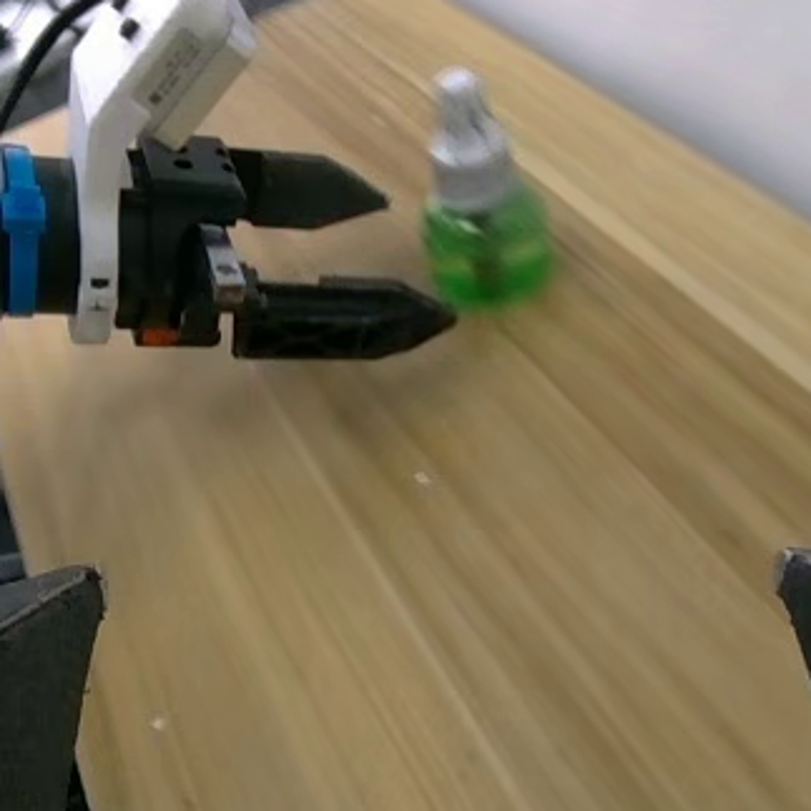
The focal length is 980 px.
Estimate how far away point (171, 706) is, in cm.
27.4
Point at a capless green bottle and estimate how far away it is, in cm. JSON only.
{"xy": [488, 237], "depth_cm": 33.7}
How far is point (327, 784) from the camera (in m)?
0.25
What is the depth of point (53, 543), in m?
0.33
